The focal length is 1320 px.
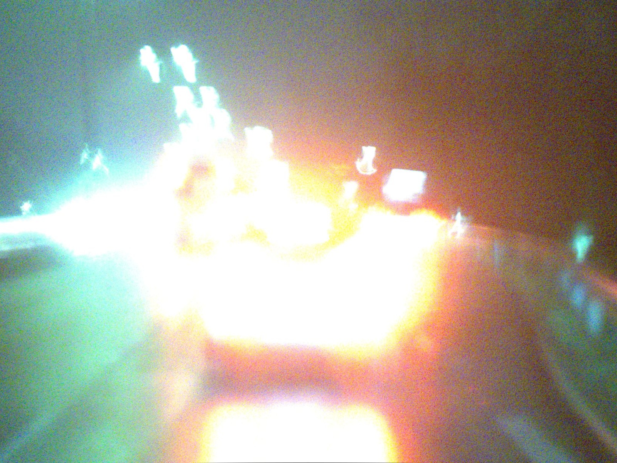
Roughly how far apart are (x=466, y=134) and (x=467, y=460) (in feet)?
150

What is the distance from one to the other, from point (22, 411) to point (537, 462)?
3.97 m

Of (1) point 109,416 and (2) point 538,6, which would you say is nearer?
(1) point 109,416

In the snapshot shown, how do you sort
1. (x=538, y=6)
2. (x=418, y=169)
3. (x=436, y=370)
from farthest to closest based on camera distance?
(x=418, y=169)
(x=538, y=6)
(x=436, y=370)

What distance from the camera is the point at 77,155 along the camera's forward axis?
46.5 metres

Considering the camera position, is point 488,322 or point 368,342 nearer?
point 368,342

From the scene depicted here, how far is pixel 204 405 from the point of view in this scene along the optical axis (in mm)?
10431

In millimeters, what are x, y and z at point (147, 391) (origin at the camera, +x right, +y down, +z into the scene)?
(-1344, 1326, 11040)

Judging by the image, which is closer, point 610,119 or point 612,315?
point 612,315

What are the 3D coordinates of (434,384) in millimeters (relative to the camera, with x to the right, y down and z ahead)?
(1113, 1344, 11719)

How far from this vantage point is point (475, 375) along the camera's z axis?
40.6 ft

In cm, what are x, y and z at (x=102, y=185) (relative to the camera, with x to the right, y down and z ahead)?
(-726, -161, 4660)

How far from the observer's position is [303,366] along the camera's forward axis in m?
12.0

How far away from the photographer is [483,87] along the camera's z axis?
170 ft

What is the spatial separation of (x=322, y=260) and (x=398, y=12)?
4361cm

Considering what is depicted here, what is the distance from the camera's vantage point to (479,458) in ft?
26.7

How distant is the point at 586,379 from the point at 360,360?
2013mm

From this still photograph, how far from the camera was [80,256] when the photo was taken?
37284mm

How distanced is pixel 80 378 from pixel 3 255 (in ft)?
61.7

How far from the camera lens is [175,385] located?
37.2 ft

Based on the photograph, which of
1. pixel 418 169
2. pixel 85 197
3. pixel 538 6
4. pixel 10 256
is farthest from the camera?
pixel 418 169

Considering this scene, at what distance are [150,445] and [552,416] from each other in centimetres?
311

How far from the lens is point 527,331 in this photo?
1670 centimetres
